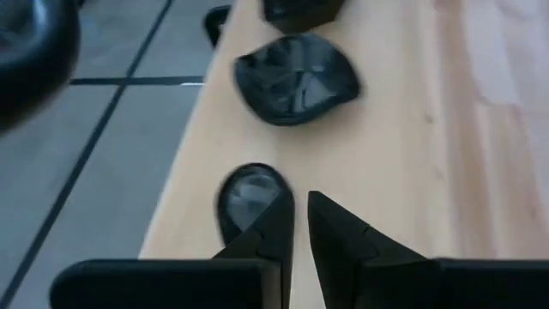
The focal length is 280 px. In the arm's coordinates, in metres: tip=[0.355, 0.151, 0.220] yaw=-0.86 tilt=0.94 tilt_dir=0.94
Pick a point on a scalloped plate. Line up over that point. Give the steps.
Scalloped plate: pixel (296, 78)
Going straight down, the gripper lands at: (351, 283)
Offset right in the image ≈ -0.011 m
Offset up in the image ≈ 0.131 m
Image right, in the arm's axes = (cos(yaw), sin(yaw)) = (cos(-0.86), sin(-0.86)) = (0.652, -0.758)
Image up, in the arm's axes = (-sin(yaw), cos(yaw)) = (0.758, 0.652)
Move = offset right · image right + offset up · image up = -0.011 · (0.652, -0.758) + 0.131 · (0.758, 0.652) = (0.092, 0.094) m
Target = tip + move = (0.355, 0.151) + (0.092, 0.094) = (0.447, 0.245) m
Distance to move = √(0.092² + 0.094²) = 0.132 m
Lined up before moving (within 0.02 m)? 0.132 ≥ 0.02, so no
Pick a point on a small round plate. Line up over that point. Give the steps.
Small round plate: pixel (250, 195)
Going straight down, the gripper lands at: (351, 283)
Offset right in the image ≈ -0.050 m
Offset up in the image ≈ 0.037 m
Image right, in the arm's axes = (cos(yaw), sin(yaw)) = (cos(-0.86), sin(-0.86)) = (0.652, -0.758)
Image up, in the arm's axes = (-sin(yaw), cos(yaw)) = (0.758, 0.652)
Move = offset right · image right + offset up · image up = -0.050 · (0.652, -0.758) + 0.037 · (0.758, 0.652) = (-0.005, 0.062) m
Target = tip + move = (0.355, 0.151) + (-0.005, 0.062) = (0.350, 0.213) m
Distance to move = √((-0.005)² + 0.062²) = 0.062 m
Lined up before moving (within 0.02 m)? 0.062 ≥ 0.02, so no
